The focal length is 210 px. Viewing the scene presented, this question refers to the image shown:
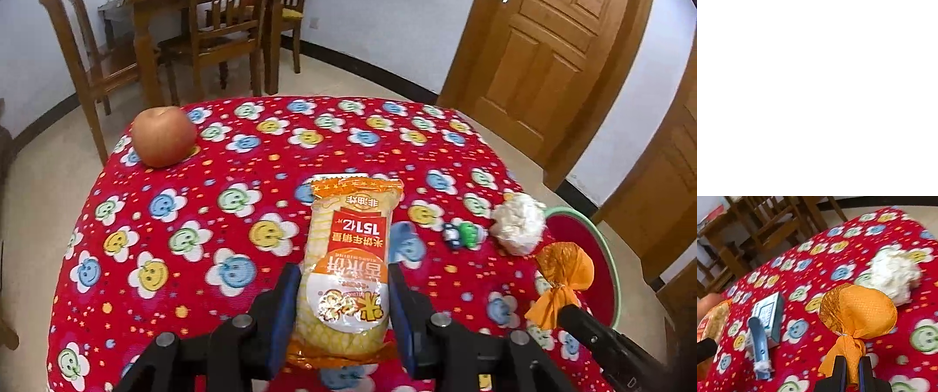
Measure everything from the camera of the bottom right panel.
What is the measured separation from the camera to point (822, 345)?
0.730 ft

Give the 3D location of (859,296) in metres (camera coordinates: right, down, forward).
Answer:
(0.025, 0.001, 0.123)

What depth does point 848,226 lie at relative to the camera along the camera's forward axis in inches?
16.49

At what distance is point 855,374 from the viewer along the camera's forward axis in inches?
4.17

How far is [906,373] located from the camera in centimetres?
15.1

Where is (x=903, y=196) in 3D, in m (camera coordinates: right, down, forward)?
(0.715, -0.869, 1.577)

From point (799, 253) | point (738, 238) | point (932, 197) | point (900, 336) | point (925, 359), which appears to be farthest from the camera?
point (738, 238)

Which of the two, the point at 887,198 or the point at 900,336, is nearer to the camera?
the point at 900,336

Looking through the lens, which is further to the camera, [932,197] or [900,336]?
[932,197]

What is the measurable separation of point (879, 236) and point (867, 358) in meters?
0.272

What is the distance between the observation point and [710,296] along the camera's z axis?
0.425m

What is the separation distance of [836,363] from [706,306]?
1.300 ft

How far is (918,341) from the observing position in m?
0.163

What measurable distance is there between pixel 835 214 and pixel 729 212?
1368 millimetres

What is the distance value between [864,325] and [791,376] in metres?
0.130

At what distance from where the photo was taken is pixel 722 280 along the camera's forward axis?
4.295 ft

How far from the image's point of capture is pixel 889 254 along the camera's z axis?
19.6 centimetres

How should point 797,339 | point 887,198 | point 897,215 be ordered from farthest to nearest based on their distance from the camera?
point 887,198, point 897,215, point 797,339

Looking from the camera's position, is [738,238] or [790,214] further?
[738,238]

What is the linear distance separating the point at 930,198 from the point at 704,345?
1.776 m

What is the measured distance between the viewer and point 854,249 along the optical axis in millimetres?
338

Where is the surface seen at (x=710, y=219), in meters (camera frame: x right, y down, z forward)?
(-0.849, -0.580, 1.395)

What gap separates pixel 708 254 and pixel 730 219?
4.359ft
